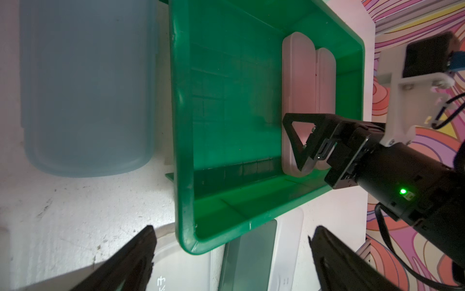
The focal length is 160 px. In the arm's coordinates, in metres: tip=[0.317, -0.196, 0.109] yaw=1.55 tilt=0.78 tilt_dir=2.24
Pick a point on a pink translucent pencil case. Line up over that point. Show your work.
Pink translucent pencil case: at (309, 66)
Where the gripper would land: (178, 194)
Gap right in the image ~ 0.211 m
Gap up in the image ~ 0.170 m
Image right, in the arm's axes = (cos(yaw), sin(yaw)) = (cos(1.55), sin(1.55)) = (0.021, 1.000)
Image up, in the arm's axes = (-sin(yaw), cos(yaw)) = (-1.000, 0.021)
Move = gap right * image right + gap up * image up = 0.211 * (0.021, 1.000) + 0.170 * (-1.000, 0.021) = (-0.166, 0.215) m
New position = tip + move = (0.317, -0.196) + (-0.166, 0.215) = (0.151, 0.019) m
Distance to move = sqrt((-0.166)**2 + 0.215**2) = 0.272 m
Lined up before moving (within 0.02 m)? 0.272 >= 0.02, so no
